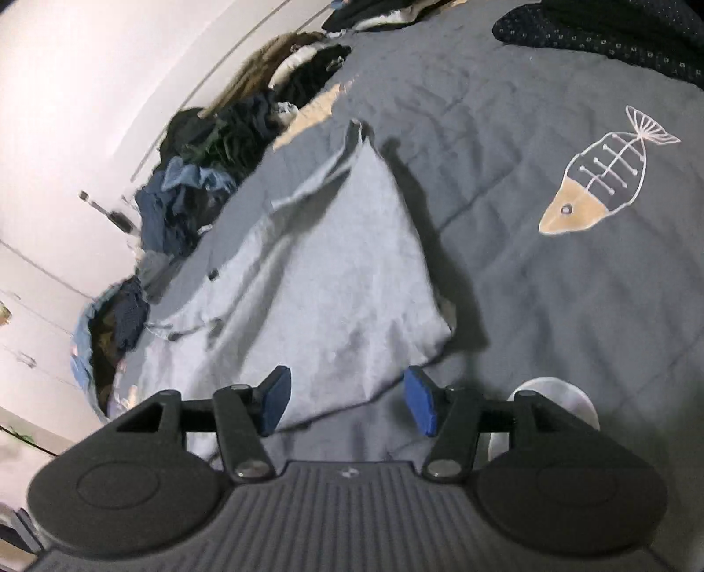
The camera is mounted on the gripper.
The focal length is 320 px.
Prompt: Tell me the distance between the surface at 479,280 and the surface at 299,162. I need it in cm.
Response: around 42.4 cm

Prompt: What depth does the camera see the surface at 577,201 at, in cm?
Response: around 16.5 cm

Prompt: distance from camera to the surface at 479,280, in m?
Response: around 0.198 m

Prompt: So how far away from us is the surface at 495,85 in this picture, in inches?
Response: around 10.5 in

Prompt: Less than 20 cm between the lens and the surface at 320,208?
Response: no

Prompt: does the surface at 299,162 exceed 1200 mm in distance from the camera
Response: no

